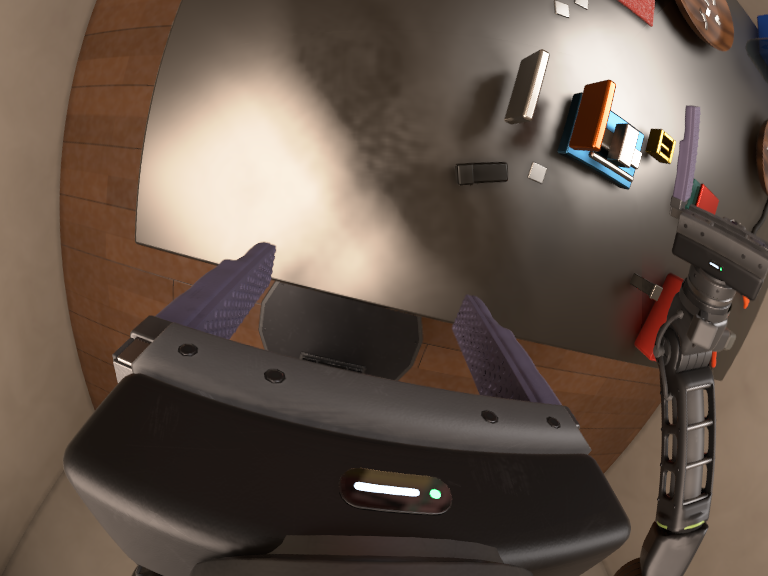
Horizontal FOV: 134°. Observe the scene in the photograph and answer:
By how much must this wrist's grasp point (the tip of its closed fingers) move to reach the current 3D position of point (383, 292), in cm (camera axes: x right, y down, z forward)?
(0.8, 0.6, 28.9)

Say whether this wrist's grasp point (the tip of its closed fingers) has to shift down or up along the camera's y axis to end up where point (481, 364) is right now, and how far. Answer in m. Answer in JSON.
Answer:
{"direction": "down", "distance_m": 0.035}

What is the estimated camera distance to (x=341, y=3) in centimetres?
31.5

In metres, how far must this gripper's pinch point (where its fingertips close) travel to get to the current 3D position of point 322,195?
0.273

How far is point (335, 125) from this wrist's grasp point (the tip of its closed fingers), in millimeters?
292

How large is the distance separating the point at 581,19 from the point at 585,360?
1680 millimetres

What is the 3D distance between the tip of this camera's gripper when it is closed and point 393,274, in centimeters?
28.1

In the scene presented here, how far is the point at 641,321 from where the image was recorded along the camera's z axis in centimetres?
52.0

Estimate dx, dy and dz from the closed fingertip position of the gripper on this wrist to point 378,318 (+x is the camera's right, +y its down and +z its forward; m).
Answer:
(-0.010, 0.103, 0.925)

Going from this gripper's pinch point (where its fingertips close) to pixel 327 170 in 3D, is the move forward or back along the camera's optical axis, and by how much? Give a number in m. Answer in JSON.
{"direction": "forward", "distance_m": 0.220}

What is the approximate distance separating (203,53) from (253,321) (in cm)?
120.1

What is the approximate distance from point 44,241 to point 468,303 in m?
2.013

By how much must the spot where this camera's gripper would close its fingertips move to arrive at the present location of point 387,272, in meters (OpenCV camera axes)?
(0.014, -0.022, 0.278)

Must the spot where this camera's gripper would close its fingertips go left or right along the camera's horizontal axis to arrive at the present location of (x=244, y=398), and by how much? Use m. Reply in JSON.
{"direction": "left", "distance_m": 0.018}

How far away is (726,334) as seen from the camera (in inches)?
16.16

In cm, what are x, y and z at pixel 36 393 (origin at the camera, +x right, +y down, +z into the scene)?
(-196.6, 59.7, 103.6)

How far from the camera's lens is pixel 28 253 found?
0.932 meters

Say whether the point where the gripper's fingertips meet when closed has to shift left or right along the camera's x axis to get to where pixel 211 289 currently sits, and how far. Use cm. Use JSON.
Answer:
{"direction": "left", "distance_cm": 5.4}

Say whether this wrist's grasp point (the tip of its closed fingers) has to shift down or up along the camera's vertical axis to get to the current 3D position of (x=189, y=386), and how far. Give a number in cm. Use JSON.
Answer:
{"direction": "down", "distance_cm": 1.8}

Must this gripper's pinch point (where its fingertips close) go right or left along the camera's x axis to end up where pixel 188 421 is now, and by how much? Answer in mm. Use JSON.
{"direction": "left", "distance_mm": 24}
